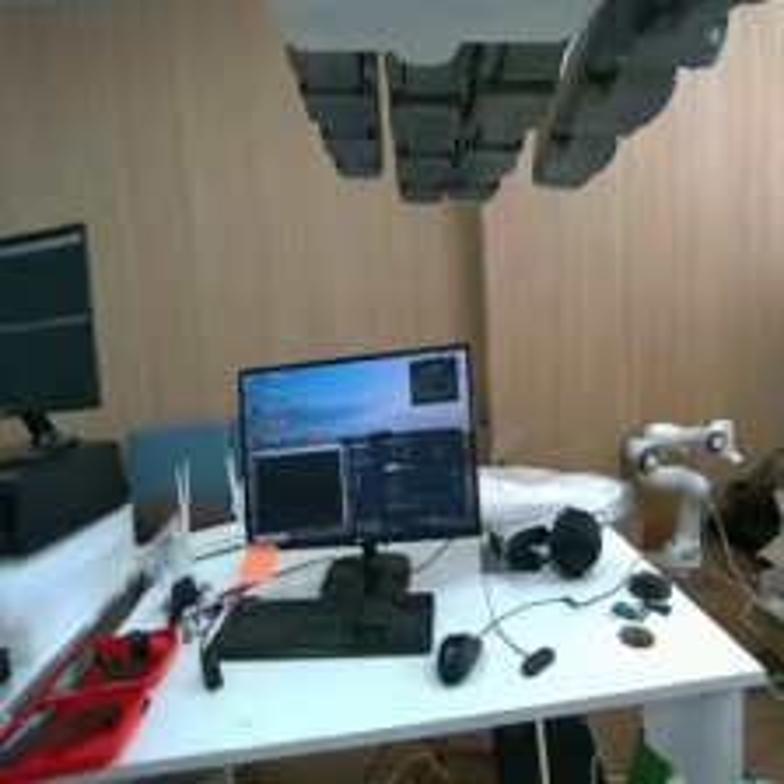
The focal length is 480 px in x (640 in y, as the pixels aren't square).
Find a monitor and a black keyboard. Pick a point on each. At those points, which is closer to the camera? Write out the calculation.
Monitor: pixel (358, 449), depth ≈ 110.1 cm
Black keyboard: pixel (404, 624), depth ≈ 93.2 cm
Comparison: 93.2 < 110.1
Answer: black keyboard
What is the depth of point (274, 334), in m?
2.79
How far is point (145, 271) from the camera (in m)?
2.77
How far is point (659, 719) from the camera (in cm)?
79.9
